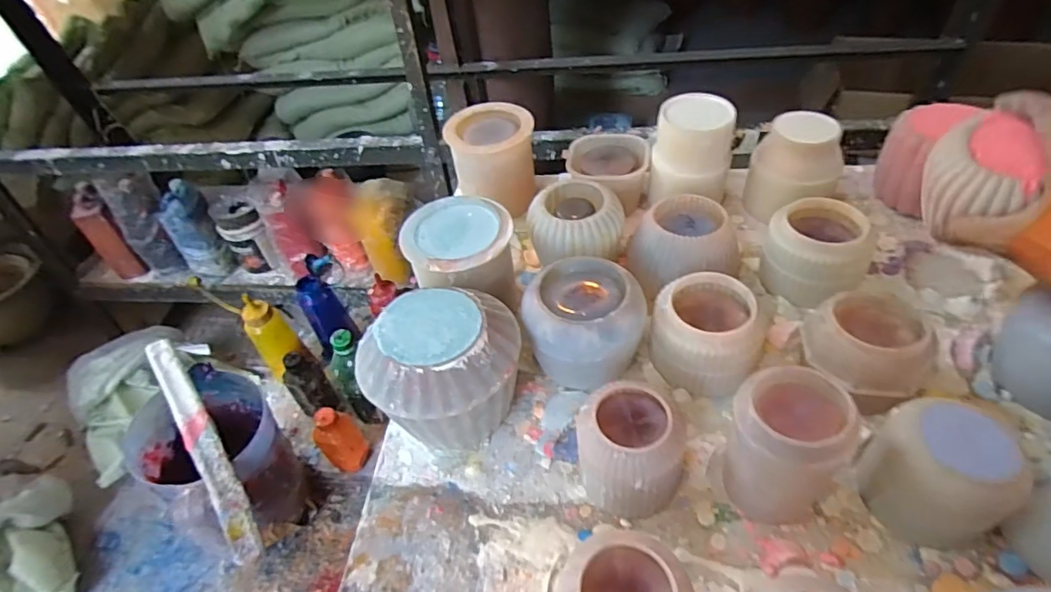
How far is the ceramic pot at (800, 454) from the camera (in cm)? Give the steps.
Edge pixels: (789, 365), (789, 523)
Actual size ≈ 10.8 cm
Apparent size = 523 − 365 = 158 px
Focal length ≈ 550 px
Depth = focal length × actual size ÷ apparent size = 550 × 10.8 ÷ 158 = 37.6 cm
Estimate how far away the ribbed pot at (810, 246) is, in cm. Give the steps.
Edge pixels: (761, 250), (875, 250)
Actual size ≈ 10.8 cm
Apparent size = 875 − 761 = 114 px
Depth = focal length × actual size ÷ apparent size = 550 × 10.8 ÷ 114 = 52.1 cm
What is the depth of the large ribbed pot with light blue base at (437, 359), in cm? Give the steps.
Edge pixels: (354, 364), (519, 364)
Actual size ≈ 13.3 cm
Apparent size = 519 − 354 = 165 px
Depth = focal length × actual size ÷ apparent size = 550 × 13.3 ÷ 165 = 44.3 cm
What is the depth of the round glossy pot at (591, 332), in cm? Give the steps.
Edge pixels: (584, 256), (584, 391)
Actual size ≈ 11.7 cm
Apparent size = 391 − 256 = 135 px
Depth = focal length × actual size ÷ apparent size = 550 × 11.7 ÷ 135 = 47.7 cm
